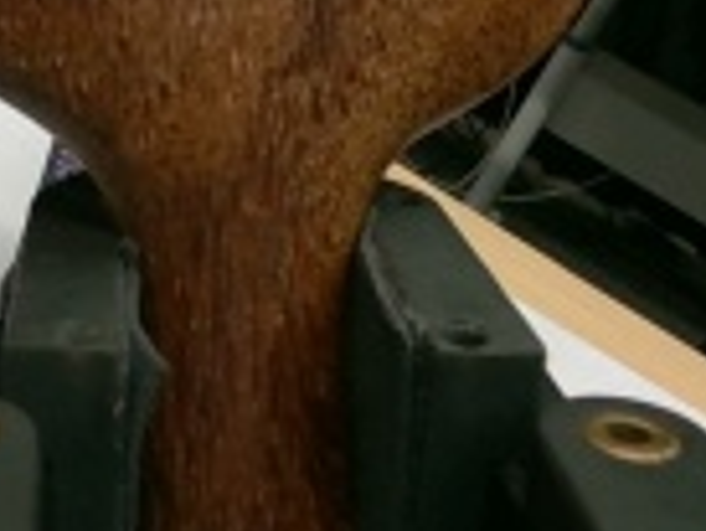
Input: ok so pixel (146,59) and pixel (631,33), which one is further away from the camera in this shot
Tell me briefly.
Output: Pixel (631,33) is further away.
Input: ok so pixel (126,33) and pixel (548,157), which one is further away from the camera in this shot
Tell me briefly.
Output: Pixel (548,157) is further away.
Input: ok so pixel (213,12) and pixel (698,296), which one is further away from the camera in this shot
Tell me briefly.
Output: Pixel (698,296) is further away.
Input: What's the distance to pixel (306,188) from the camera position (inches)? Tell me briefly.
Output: Estimated at 3.3 inches.
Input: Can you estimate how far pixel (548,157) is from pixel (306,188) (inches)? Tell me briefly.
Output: That's roughly 82.7 inches.
